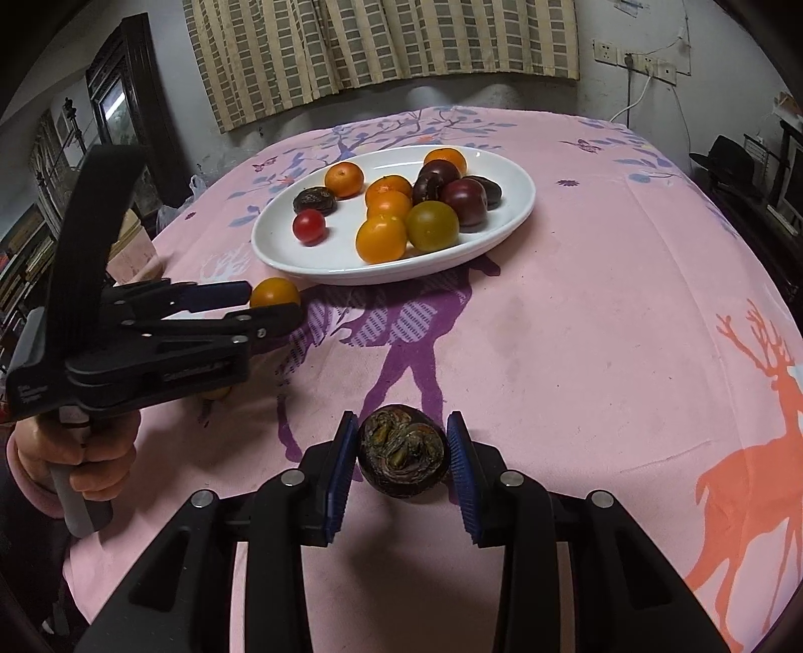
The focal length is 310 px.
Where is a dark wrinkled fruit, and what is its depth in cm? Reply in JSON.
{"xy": [402, 454], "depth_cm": 10.4}
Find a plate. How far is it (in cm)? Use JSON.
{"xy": [339, 259], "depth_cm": 23.6}
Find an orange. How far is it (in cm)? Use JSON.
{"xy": [344, 178], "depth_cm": 29.2}
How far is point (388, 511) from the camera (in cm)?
12.1
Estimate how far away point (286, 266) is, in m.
0.191
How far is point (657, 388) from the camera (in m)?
0.122
